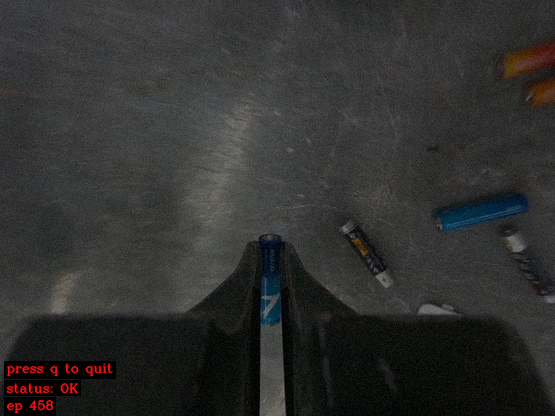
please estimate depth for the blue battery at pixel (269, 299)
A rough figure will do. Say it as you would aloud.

Fifteen centimetres.

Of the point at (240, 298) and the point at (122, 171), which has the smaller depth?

The point at (240, 298).

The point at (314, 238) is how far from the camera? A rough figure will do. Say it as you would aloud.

Nineteen centimetres.

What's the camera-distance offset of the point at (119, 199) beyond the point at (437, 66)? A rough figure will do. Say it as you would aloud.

Four centimetres.

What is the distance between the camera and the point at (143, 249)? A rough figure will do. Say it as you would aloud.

Twenty-one centimetres.

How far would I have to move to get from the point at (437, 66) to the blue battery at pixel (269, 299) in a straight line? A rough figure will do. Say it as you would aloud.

Fourteen centimetres.

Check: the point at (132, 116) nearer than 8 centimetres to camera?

No.

